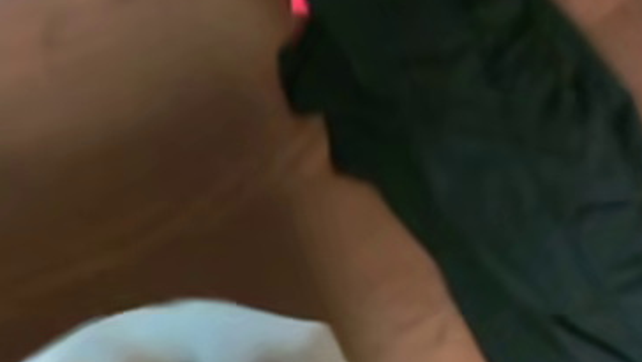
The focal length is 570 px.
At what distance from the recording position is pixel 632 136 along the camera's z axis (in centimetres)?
52.5

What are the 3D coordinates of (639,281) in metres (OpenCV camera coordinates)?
(0.243, 0.078, 0.484)

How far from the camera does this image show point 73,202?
51.4cm

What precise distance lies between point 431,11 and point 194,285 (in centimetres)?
33.0

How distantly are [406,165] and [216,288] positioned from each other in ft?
0.65

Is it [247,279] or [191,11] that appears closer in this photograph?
[247,279]

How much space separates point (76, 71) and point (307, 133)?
0.24 meters

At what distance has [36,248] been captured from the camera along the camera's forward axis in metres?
0.50

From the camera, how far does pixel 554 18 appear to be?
1.851ft

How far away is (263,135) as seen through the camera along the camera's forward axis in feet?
1.76

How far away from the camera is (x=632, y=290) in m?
0.48

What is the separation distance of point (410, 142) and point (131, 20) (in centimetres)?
30.8

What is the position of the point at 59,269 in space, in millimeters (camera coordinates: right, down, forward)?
(-240, 81, 496)

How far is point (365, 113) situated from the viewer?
0.53 m

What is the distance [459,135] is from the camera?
1.698ft

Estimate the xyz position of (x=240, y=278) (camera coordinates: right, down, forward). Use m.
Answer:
(-0.072, 0.085, 0.498)

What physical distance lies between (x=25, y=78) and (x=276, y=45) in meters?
0.26

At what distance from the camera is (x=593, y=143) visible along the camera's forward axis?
520mm

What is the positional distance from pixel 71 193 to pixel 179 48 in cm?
17.9
